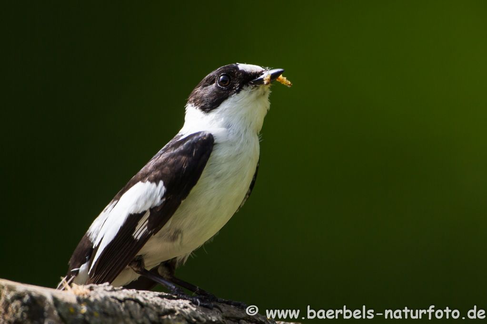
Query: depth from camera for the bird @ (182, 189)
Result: 9.1 in
